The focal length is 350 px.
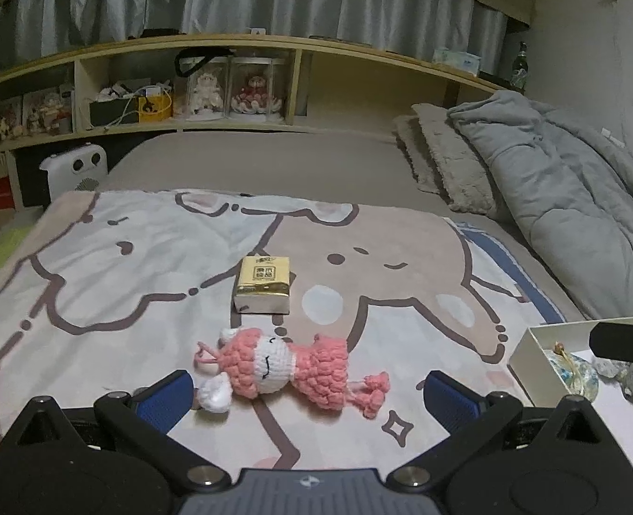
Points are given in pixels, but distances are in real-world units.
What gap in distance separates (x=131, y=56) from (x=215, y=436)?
1314 millimetres

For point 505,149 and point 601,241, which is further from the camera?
point 505,149

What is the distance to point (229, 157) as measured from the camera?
2.527ft

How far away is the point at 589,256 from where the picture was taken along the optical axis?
48.4 centimetres

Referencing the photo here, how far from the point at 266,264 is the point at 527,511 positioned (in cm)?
35.0

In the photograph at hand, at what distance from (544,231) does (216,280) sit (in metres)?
0.602

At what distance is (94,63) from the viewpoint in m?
0.850

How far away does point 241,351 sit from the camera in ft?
0.798

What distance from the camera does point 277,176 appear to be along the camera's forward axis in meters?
0.706

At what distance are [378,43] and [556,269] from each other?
104.0 centimetres

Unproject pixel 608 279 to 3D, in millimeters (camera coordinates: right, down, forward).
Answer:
(497, 22, 440)

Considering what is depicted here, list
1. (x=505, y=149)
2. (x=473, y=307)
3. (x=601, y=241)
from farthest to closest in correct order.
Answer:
(x=505, y=149) → (x=601, y=241) → (x=473, y=307)

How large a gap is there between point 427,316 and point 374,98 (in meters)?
1.085

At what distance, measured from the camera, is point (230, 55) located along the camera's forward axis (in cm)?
94.2

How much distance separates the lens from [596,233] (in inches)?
19.94

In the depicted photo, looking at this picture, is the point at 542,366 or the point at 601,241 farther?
the point at 601,241

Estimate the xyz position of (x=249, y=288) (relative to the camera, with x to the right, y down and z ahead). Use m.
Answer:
(-0.066, 0.030, 0.337)

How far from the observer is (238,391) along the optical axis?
241mm

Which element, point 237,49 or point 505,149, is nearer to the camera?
point 505,149

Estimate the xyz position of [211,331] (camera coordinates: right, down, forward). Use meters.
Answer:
(-0.097, 0.068, 0.309)

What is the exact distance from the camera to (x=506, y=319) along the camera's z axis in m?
0.385

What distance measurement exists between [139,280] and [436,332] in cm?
33.0

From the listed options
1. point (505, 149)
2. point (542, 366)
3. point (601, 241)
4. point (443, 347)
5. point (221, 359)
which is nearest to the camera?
point (221, 359)
